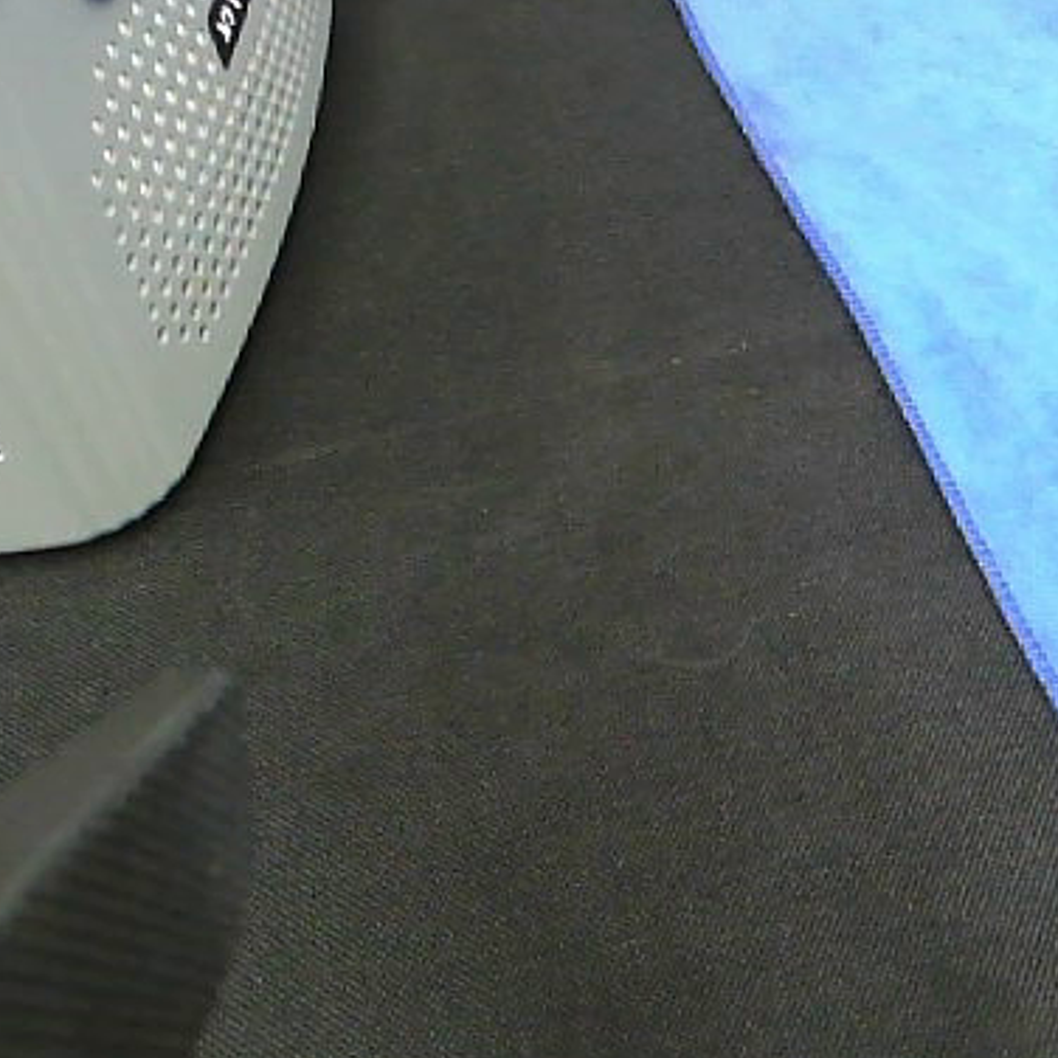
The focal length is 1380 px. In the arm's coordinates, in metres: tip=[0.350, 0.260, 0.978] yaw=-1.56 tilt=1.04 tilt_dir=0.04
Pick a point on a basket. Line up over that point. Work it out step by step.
Basket: at (29, 212)
Where the gripper would land: below the picture
Gap right in the picture ≈ -0.161 m
Gap up in the picture ≈ 0.204 m
Picture right, in the arm's axes = (cos(yaw), sin(yaw)) = (cos(-1.56), sin(-1.56)) = (0.011, -1.000)
Picture up, in the arm's axes = (-sin(yaw), cos(yaw)) = (1.000, 0.011)
Move = gap right × picture right + gap up × picture up = -0.161 × (0.011, -1.000) + 0.204 × (1.000, 0.011) = (0.202, 0.163) m
Goal = tip + move = (0.350, 0.260) + (0.202, 0.163) = (0.552, 0.423) m
Length of the move = √(0.202² + 0.163²) = 0.260 m
Already lined up (within 0.02 m)? 0.260 ≥ 0.02, so no
